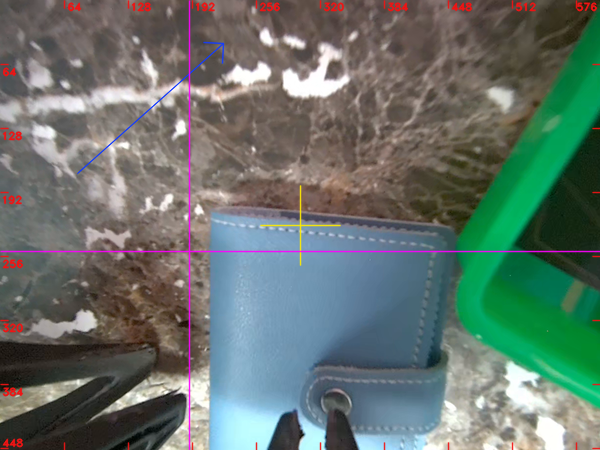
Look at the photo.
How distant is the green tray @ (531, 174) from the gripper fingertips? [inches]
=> around 3.3 inches
